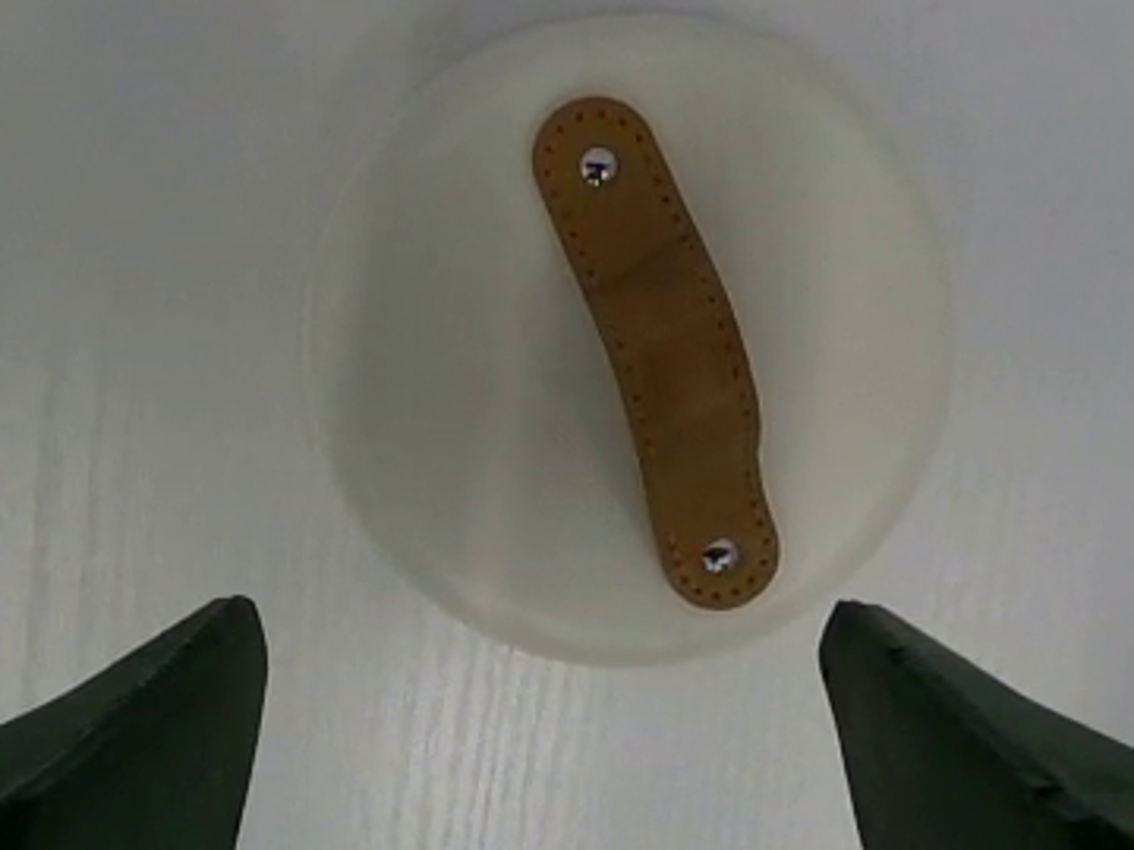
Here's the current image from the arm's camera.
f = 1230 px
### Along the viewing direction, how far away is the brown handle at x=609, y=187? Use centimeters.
18.5 centimeters

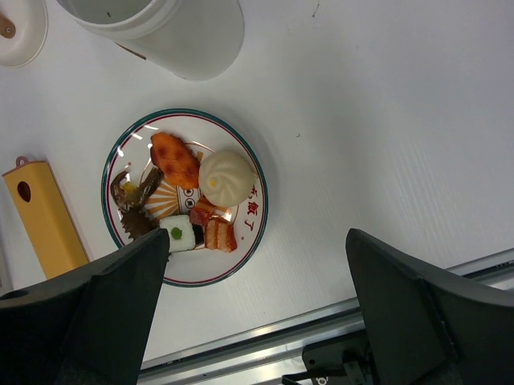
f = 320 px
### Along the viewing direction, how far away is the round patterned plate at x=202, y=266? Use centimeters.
36.1 centimeters

